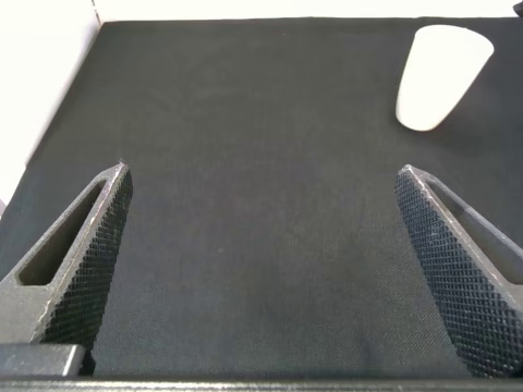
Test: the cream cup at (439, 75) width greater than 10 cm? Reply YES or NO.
NO.
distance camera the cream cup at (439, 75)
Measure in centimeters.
The cream cup at (439, 75) has a depth from the camera of 37.6 cm.
